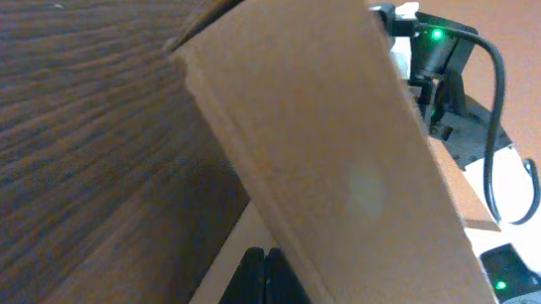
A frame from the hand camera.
Q: Which of the spot at 209,217 or the spot at 362,265 is the shorter distance from the camera? Tell me briefly.
A: Should be the spot at 362,265.
Q: Which of the spot at 456,153 or the spot at 277,216 is the shorter distance from the camera? Tell me briefly.
A: Should be the spot at 277,216.
Q: Which of the spot at 289,302 or the spot at 135,301 is the shorter distance from the camera? Tell me briefly.
A: Should be the spot at 289,302.
Q: What is the depth value of the spot at 53,39? Answer in a sentence.
A: I'd say 7.6 cm.
Q: Let me check the distance from the spot at 456,153 to the spot at 362,265. Answer in a sentence.
A: It's about 33.5 cm.
